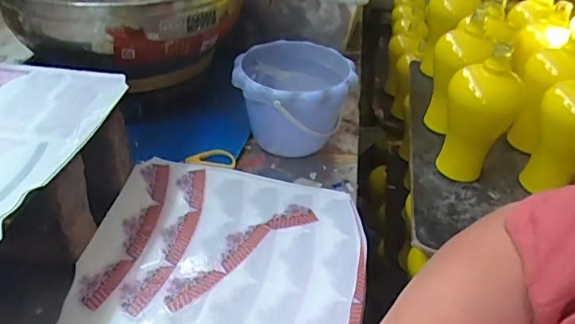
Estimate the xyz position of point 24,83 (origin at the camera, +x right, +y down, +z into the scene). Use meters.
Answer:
(-0.275, -0.082, 0.502)

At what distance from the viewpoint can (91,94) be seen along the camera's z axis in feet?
1.578

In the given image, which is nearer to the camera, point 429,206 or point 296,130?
point 296,130

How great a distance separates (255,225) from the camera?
54.8cm

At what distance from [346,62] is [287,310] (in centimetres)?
33.8

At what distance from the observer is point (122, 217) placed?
0.528 metres

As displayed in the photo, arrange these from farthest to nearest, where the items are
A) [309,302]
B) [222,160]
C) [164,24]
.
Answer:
1. [222,160]
2. [164,24]
3. [309,302]

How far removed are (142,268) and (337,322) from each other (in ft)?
0.660

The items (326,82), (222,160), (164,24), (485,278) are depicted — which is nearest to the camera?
(485,278)

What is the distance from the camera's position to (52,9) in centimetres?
52.4

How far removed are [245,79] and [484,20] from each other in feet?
1.429

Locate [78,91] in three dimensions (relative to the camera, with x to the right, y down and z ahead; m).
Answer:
(-0.212, -0.071, 0.487)

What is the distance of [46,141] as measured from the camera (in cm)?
42.2

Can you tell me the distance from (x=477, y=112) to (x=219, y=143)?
1.209 feet

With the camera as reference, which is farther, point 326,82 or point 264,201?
point 326,82

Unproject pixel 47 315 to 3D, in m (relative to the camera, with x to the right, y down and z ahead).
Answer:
(-0.221, 0.141, 0.441)

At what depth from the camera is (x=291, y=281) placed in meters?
0.478

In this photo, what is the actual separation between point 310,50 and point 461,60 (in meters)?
0.251

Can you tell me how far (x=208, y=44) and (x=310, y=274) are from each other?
32.4cm

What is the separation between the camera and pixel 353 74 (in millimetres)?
608

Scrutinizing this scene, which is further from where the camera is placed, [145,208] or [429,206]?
[429,206]

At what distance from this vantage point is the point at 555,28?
0.833 metres

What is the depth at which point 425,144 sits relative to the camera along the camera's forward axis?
82.2 centimetres
